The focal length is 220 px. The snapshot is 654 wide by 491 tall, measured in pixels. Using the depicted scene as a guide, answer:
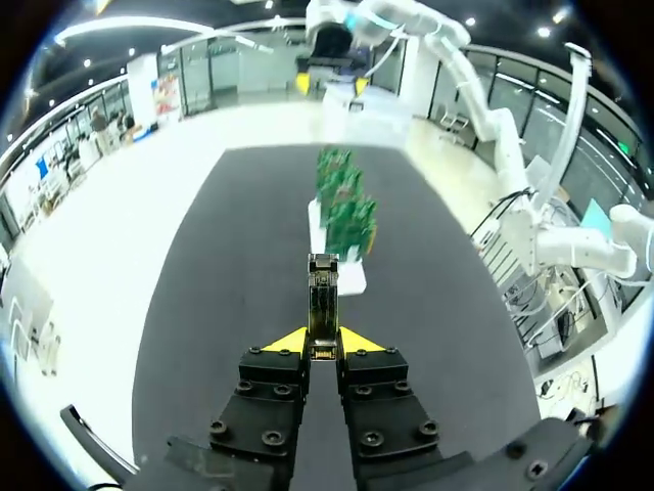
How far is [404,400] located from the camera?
63mm

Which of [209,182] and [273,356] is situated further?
[209,182]

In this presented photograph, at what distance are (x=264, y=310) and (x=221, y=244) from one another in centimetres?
17.0

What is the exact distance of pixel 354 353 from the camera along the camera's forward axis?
0.298 feet

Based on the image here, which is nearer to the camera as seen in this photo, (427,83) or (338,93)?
(338,93)

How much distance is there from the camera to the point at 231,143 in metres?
2.65

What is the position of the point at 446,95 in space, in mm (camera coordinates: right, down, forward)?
(2881, -3784, 3710)

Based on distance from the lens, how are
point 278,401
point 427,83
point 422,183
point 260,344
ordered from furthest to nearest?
1. point 427,83
2. point 422,183
3. point 260,344
4. point 278,401

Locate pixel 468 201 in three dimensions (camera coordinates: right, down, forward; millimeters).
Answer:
(1693, -585, 2175)

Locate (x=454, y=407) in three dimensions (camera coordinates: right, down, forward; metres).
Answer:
(0.177, 0.224, 0.203)

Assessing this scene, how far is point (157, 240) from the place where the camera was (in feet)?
4.60

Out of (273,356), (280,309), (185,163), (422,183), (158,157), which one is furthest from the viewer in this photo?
(158,157)

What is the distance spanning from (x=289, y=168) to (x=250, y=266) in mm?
365

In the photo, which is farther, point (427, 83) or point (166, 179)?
point (427, 83)

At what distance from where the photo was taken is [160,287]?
0.30 m

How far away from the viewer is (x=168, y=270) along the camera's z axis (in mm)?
327

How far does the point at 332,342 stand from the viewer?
120 millimetres

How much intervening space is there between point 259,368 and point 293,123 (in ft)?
13.09

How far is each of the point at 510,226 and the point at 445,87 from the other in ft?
17.69

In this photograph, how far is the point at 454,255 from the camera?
408 millimetres

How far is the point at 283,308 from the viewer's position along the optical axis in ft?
1.01

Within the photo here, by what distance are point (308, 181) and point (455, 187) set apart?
8.318 ft

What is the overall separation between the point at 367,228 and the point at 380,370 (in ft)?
0.72
